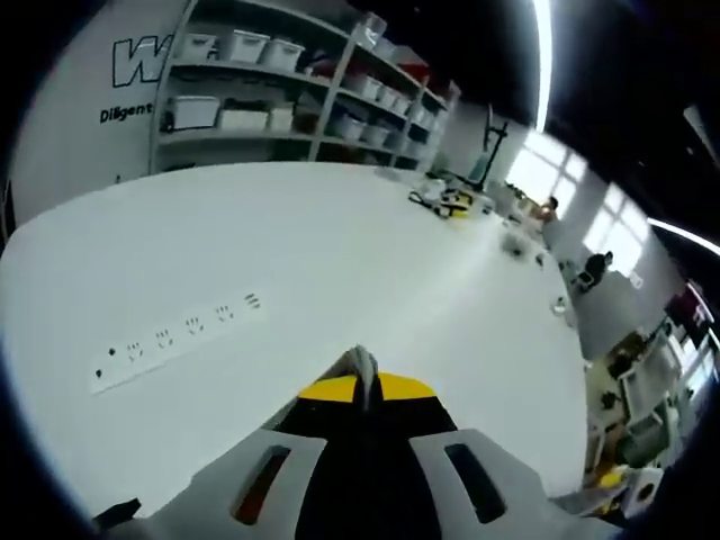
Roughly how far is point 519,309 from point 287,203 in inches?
24.07

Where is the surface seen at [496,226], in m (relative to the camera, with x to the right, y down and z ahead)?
(0.708, -0.226, 1.118)

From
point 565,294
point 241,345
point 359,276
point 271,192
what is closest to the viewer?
point 241,345

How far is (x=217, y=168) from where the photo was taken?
602 millimetres

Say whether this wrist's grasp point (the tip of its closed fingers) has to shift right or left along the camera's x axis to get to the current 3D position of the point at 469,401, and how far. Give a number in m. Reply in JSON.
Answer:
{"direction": "right", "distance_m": 0.138}

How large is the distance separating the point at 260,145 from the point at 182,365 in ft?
8.51

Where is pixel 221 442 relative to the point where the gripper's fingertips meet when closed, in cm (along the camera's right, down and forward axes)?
(-12.0, 9.9, 1.1)

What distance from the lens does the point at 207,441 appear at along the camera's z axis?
130mm

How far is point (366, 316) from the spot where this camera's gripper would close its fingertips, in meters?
0.20

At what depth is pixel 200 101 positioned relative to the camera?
1.15 meters

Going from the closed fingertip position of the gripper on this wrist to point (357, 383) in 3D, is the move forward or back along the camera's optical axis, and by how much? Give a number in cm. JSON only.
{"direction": "back", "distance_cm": 2.4}

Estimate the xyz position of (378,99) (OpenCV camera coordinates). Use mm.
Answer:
(176, -2041, 2344)

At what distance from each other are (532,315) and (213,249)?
69.5 cm

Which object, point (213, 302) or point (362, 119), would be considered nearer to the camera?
point (213, 302)

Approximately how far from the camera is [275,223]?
43.9cm

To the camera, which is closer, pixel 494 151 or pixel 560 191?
pixel 494 151

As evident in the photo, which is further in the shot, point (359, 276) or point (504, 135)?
point (504, 135)

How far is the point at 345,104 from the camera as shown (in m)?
2.68

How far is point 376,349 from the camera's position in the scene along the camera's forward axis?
28.1 centimetres

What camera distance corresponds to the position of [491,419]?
23.1cm

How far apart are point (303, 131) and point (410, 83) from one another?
1.64 meters

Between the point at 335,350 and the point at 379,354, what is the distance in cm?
5.4

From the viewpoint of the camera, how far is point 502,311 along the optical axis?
450 millimetres

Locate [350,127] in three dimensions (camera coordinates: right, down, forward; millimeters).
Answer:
(-155, -1622, 2394)

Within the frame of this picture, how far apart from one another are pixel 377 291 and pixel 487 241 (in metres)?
0.66

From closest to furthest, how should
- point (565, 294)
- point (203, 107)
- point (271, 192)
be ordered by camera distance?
point (271, 192) → point (565, 294) → point (203, 107)

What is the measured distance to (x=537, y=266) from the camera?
850 mm
